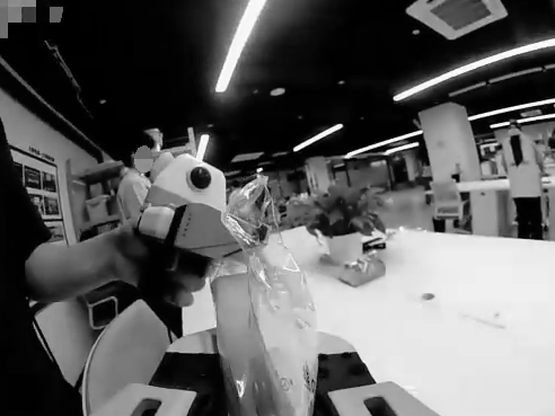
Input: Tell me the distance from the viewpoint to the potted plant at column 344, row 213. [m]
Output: Approximately 0.9 m.
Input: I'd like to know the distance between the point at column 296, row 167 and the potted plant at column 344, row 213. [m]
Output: Approximately 4.7 m.
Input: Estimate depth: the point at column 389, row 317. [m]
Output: Approximately 0.5 m.
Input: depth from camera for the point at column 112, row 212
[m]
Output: Approximately 2.3 m.
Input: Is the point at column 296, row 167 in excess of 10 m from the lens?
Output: Nope.
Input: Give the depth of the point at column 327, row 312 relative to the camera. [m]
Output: Approximately 0.6 m.
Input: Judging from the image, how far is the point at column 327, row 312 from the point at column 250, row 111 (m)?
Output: Approximately 3.8 m.
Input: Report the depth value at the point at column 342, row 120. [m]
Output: Approximately 4.7 m.
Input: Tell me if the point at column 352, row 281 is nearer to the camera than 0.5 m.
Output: Nope.
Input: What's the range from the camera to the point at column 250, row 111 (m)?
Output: Approximately 3.8 m.
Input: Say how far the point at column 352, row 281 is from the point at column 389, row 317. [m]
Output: Approximately 0.2 m.
